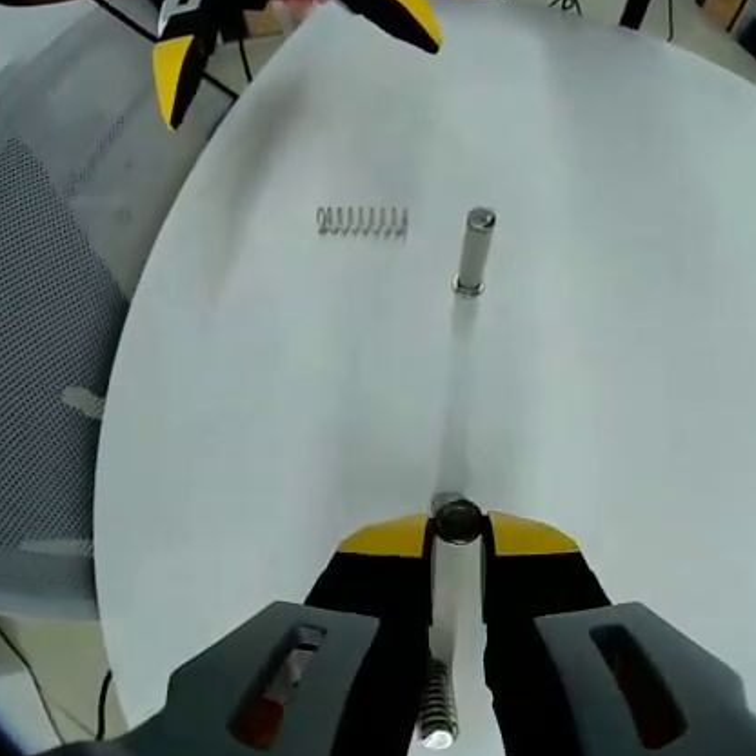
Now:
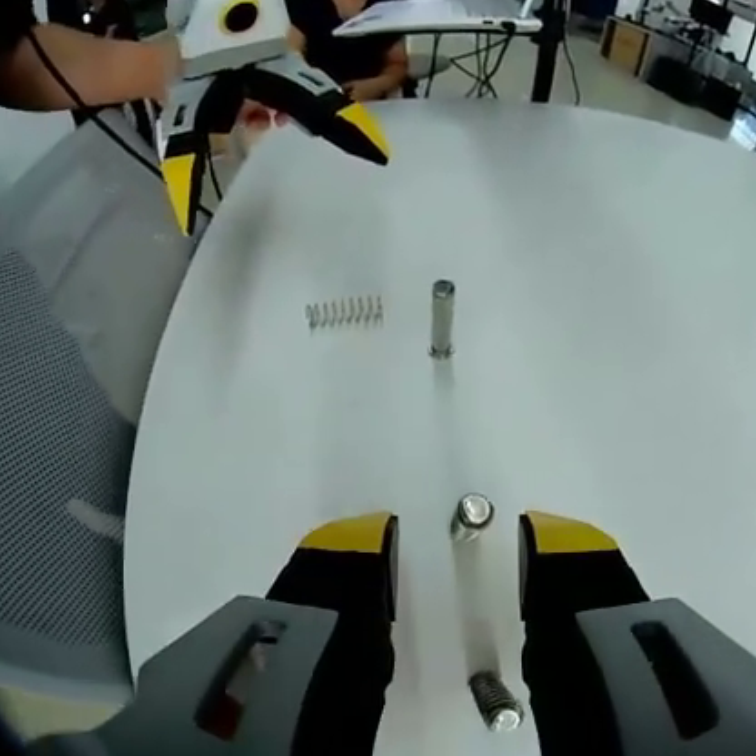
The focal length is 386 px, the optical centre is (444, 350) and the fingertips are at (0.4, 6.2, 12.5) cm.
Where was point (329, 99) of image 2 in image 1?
out of view
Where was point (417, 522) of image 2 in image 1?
[406, 482]
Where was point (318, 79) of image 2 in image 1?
out of view
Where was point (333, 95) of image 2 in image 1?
out of view
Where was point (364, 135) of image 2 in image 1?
[412, 17]
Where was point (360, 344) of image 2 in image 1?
[376, 261]
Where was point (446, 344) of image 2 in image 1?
[475, 281]
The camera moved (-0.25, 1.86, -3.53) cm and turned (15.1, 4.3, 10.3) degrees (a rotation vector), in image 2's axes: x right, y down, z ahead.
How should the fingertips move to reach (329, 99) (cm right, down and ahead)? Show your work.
Same point in image 1: out of view, so can't triangulate
Depth ≈ 19.9 cm
Right of the camera ≈ -7.3 cm
Down from the camera ≈ -15.9 cm
From the fingertips = (right, down, depth) - fingertips = (-7.3, -15.9, 19.9) - (0.4, 6.2, 12.5) = (-7.7, -22.1, 7.4) cm
Between the fingers? no
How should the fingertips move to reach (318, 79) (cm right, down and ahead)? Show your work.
Same point in image 1: out of view, so can't triangulate
Depth ≈ 20.1 cm
Right of the camera ≈ -8.4 cm
Down from the camera ≈ -18.1 cm
From the fingertips = (right, down, depth) - fingertips = (-8.4, -18.1, 20.1) - (0.4, 6.2, 12.5) = (-8.8, -24.3, 7.6) cm
Between the fingers? no
